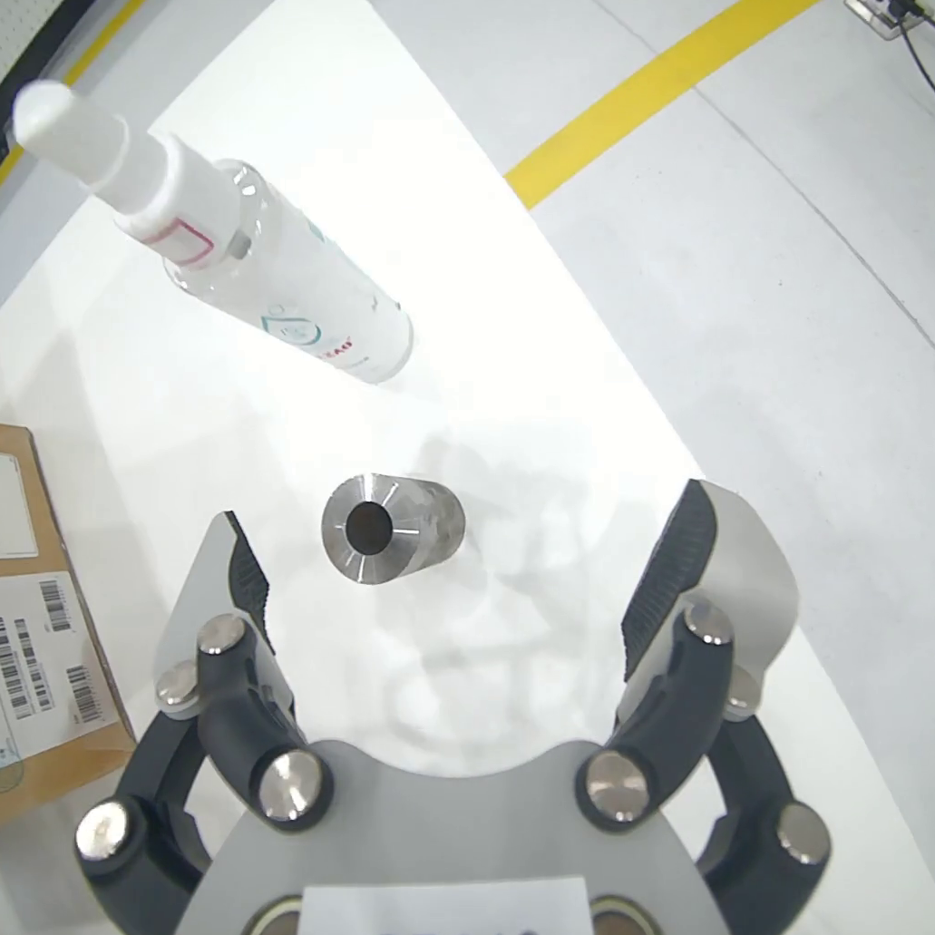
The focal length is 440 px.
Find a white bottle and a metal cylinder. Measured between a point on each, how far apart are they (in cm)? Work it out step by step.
White bottle: at (271, 278), depth ≈ 12.6 cm
Metal cylinder: at (389, 530), depth ≈ 14.4 cm
Offset in the image plane ≈ 8.2 cm
Depth offset = 14.4 − 12.6 = 1.8 cm
Distance = √(offset in the image plane² + depth offset²) = √(8.2² + 1.8²) = 8.4 cm
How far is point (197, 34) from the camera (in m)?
1.226
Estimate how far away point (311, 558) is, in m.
0.213
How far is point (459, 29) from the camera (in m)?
0.949
